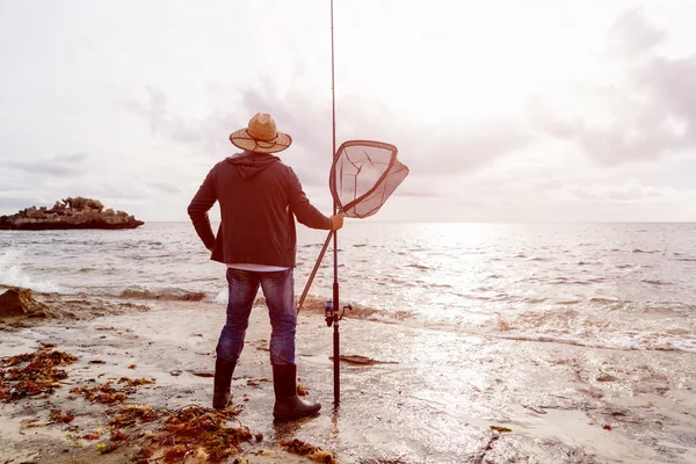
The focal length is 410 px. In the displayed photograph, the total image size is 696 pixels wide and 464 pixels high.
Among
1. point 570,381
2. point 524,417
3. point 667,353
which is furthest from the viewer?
point 667,353

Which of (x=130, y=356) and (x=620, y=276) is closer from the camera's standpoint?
(x=130, y=356)

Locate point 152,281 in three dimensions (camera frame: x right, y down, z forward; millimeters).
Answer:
(-7078, 1785, 14906)

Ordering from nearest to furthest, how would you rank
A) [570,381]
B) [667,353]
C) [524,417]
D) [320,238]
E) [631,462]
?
[631,462], [524,417], [570,381], [667,353], [320,238]

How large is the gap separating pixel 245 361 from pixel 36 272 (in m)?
17.1

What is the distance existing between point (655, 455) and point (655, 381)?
8.14ft

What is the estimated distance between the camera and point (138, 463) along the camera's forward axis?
2701mm

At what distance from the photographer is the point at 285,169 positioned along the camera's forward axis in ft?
11.6

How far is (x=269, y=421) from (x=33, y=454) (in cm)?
167

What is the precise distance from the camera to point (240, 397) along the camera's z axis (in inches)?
162

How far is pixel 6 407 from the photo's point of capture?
143 inches

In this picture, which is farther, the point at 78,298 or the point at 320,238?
the point at 320,238

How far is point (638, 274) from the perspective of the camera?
1938cm

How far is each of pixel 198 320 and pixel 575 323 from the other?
27.5ft

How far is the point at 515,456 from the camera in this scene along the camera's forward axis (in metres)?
3.10

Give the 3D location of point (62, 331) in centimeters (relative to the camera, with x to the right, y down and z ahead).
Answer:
(-485, 168, 698)

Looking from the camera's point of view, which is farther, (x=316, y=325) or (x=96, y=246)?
(x=96, y=246)

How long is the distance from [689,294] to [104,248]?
36339 mm

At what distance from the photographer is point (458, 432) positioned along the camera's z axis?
3432 mm

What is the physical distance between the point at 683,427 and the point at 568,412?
0.98 meters

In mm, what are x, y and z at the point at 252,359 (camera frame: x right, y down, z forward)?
(-1306, 1733, 5617)

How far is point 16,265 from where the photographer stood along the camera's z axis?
19.5 m

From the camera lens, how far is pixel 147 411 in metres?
3.55
